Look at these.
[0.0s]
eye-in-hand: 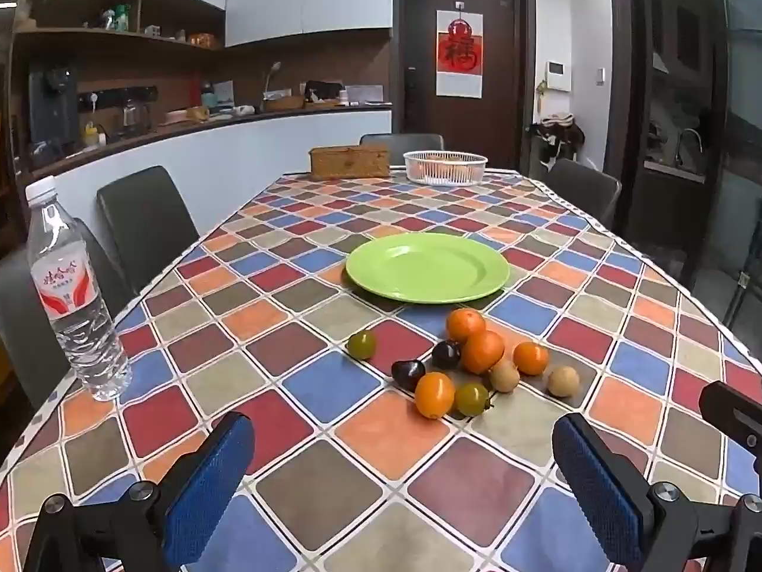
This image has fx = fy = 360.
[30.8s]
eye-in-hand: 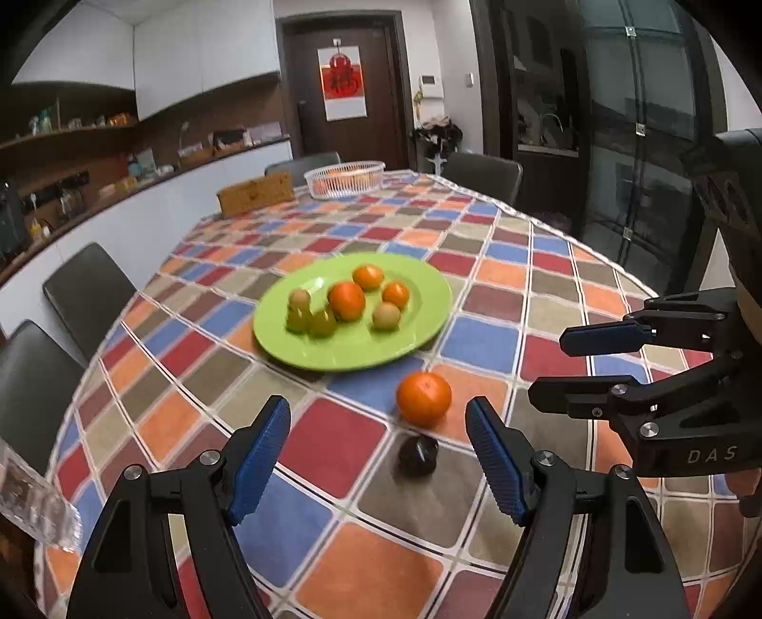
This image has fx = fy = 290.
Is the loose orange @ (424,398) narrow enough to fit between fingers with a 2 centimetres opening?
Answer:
No
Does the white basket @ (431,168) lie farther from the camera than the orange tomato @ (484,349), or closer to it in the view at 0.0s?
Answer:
Farther
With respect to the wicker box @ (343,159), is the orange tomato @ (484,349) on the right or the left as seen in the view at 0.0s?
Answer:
Right
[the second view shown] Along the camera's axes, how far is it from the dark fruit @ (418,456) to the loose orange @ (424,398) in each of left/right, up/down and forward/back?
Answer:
Right 0.6 centimetres; up 3.3 centimetres; forward 2.3 centimetres
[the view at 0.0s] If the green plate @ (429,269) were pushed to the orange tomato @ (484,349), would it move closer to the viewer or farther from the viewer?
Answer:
Closer
